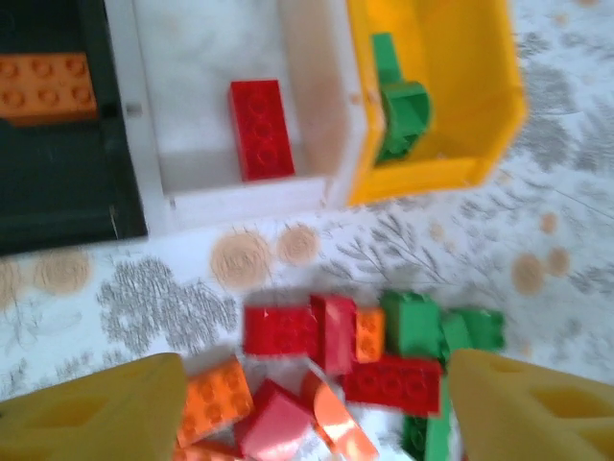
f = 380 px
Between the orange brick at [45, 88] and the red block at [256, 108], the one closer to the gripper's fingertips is the red block.
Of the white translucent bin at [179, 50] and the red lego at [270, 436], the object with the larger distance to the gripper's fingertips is the white translucent bin.
